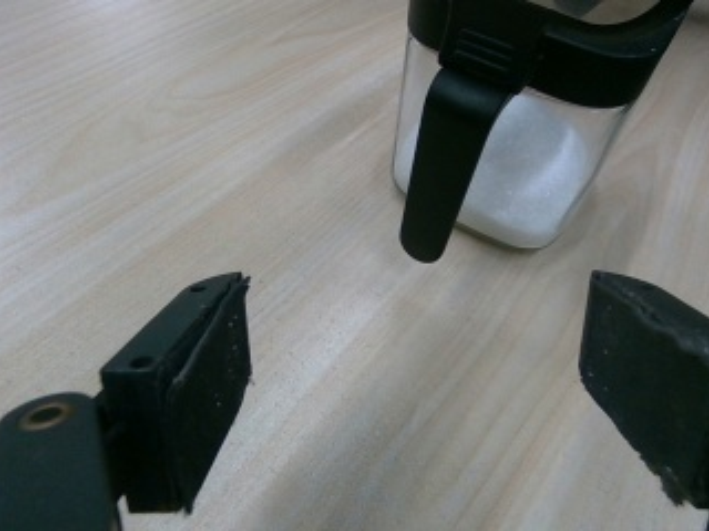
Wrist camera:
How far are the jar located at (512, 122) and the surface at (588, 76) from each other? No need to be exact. 3 centimeters
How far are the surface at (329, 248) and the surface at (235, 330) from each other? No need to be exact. 9 centimeters
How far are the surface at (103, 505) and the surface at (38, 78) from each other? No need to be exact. 25 centimeters
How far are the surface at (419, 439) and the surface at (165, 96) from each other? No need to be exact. 20 centimeters
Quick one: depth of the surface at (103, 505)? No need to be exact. 5 centimeters
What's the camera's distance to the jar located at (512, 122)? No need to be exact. 14 centimeters
